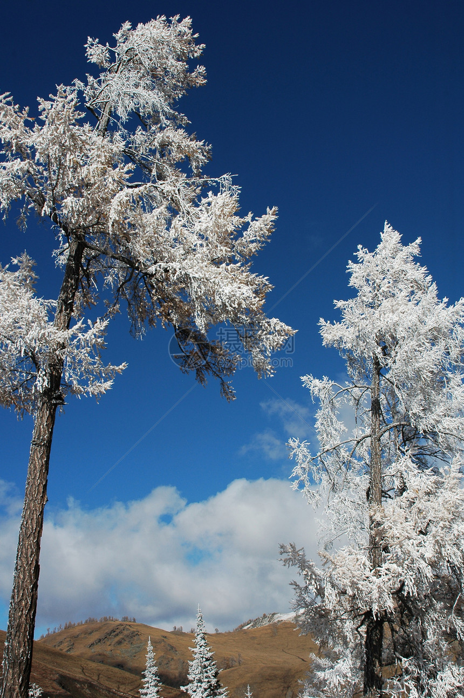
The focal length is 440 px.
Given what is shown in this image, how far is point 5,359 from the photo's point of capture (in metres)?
6.01

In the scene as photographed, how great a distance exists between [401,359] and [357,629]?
5.60 meters

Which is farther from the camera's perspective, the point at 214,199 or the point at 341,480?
the point at 341,480

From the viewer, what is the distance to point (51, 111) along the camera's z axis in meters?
5.95

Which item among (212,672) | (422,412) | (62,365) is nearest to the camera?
(62,365)

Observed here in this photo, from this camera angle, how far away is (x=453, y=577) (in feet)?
28.0

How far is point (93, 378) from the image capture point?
6293mm

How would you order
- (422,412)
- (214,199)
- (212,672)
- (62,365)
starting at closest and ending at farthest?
(62,365) → (214,199) → (422,412) → (212,672)

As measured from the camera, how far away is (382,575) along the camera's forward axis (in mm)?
7750

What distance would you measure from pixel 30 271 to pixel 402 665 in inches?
396

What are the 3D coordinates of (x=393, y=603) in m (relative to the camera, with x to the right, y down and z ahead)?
(2.86, 4.50, 7.84)

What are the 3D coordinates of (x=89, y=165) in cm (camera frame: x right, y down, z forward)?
(-208, -267, 646)

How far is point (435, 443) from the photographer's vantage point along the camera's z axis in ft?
33.4

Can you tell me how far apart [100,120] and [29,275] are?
365 centimetres

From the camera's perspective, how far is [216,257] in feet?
24.8

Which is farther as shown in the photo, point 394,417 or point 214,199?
point 394,417

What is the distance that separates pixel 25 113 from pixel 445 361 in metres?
9.37

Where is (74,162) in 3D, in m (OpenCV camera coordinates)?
(-2.24, -2.65, 6.32)

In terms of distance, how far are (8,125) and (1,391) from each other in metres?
3.83

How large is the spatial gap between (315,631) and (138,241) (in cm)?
801

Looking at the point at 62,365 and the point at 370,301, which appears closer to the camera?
the point at 62,365

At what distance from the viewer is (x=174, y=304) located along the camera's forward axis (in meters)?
7.79

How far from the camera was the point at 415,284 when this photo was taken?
11.3m
